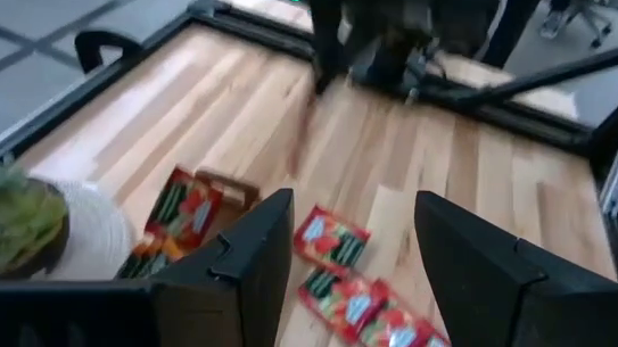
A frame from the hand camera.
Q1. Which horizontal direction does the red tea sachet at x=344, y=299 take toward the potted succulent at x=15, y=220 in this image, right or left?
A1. left

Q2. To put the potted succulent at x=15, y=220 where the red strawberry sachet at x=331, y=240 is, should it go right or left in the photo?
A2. right

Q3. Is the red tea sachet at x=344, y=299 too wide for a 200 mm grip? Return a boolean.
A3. false

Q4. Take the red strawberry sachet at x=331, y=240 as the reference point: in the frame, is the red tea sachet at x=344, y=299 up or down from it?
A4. down

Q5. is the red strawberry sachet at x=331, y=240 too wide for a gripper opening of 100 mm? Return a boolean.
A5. false

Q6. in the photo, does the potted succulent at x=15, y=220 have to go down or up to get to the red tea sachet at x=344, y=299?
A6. down

